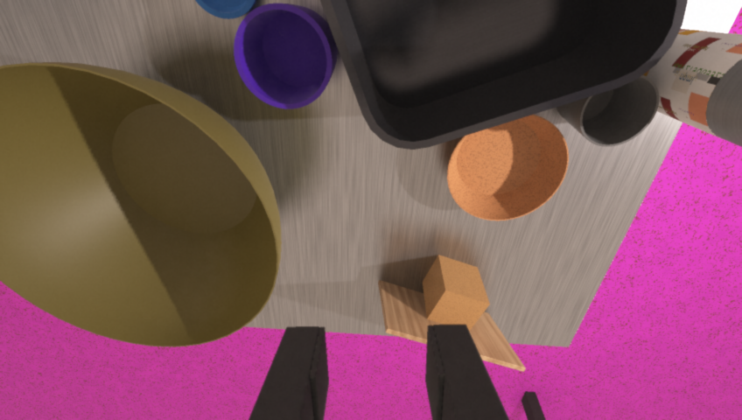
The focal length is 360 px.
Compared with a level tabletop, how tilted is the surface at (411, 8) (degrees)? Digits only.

0

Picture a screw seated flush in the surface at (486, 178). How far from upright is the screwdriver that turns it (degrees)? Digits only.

0

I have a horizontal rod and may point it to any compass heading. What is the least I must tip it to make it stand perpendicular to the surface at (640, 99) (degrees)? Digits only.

3

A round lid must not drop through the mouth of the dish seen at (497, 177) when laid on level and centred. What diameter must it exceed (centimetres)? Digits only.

10.1

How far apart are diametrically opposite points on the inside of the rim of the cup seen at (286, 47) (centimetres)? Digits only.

6.2

